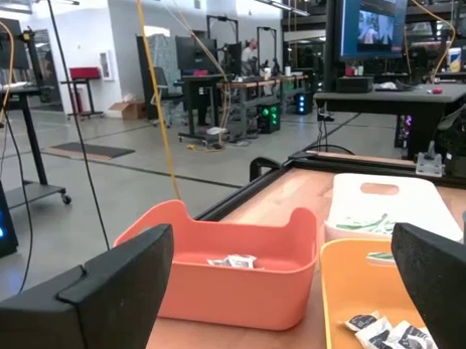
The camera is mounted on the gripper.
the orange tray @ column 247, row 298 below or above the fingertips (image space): below
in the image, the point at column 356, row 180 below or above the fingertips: above
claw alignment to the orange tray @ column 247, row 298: 1.5 centimetres to the left; 15.0 centimetres down
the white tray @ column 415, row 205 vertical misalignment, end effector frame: 13.4 centimetres down
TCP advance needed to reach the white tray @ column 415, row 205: 31.1 centimetres
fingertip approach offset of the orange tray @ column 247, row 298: 14.4 centimetres
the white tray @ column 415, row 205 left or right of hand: right
